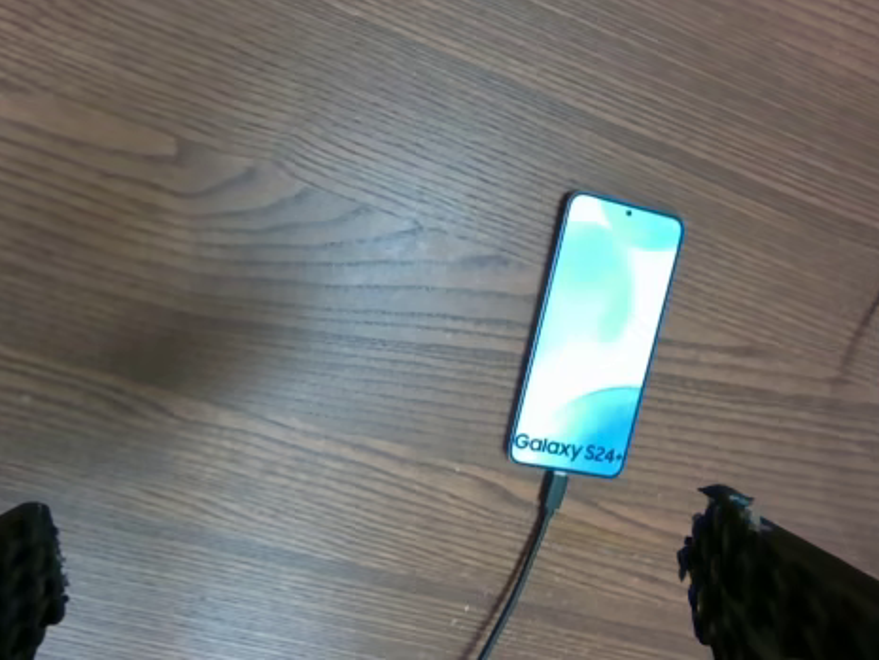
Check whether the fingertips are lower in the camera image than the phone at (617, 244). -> yes
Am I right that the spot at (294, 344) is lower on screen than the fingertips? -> no
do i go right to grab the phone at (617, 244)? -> yes
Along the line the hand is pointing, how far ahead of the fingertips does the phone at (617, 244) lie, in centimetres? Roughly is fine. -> 25 cm
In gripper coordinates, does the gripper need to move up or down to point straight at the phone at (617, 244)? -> down
